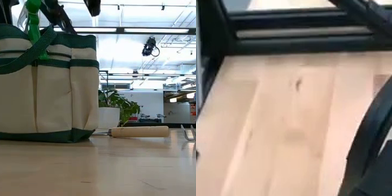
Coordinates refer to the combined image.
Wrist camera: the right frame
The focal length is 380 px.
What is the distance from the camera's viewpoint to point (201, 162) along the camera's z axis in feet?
1.368

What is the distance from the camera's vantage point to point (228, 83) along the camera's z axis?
492mm

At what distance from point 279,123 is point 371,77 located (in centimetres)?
11.8

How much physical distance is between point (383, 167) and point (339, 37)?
41.1 centimetres

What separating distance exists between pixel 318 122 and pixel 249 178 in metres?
0.089

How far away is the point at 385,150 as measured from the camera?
94 mm

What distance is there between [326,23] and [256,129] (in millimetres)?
176

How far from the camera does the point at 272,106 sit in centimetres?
44.8

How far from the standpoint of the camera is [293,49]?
1.637 ft

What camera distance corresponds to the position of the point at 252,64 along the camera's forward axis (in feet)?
1.663

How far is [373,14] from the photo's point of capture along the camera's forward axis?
0.435 meters

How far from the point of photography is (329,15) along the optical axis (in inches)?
20.03

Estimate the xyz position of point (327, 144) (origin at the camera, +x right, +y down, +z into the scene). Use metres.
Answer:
(0.035, 0.047, 0.393)

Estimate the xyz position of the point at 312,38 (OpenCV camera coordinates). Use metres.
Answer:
(0.024, -0.075, 0.490)

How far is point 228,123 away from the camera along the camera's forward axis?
1.464 ft

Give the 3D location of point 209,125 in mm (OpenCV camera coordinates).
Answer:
(-88, 30, 450)

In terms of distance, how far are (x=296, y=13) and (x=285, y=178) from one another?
0.244 meters
